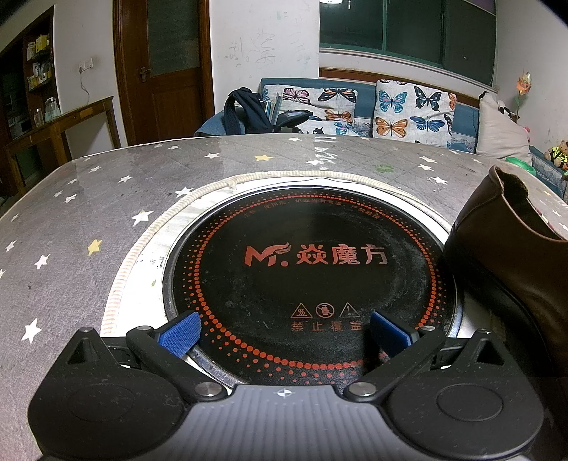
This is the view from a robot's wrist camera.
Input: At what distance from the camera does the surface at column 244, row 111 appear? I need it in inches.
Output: 42.7 inches
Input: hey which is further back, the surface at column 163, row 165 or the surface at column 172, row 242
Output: the surface at column 163, row 165
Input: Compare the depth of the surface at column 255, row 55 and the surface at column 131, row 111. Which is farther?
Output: the surface at column 131, row 111
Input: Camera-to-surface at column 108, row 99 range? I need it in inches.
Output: 63.1 inches
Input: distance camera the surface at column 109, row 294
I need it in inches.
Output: 6.5 inches
